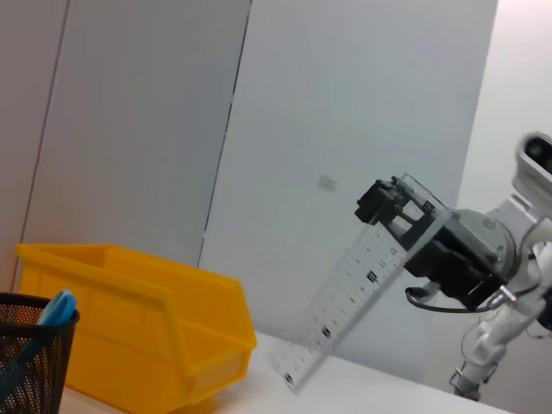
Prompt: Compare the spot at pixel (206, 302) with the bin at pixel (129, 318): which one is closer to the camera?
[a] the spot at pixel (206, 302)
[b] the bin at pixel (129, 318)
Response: b

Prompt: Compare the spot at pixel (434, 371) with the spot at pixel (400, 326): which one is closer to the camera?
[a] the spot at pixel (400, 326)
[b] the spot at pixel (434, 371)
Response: a

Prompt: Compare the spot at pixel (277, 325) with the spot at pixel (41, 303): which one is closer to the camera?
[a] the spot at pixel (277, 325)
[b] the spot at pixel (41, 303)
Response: b

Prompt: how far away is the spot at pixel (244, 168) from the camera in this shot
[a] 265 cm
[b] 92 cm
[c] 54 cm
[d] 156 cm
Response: b

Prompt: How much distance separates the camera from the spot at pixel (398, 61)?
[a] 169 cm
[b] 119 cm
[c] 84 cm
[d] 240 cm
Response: c

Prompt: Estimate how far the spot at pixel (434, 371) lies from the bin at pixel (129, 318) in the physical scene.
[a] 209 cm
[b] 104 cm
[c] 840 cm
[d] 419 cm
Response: a

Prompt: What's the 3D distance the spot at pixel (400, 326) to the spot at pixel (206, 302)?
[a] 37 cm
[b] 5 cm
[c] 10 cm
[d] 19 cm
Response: a

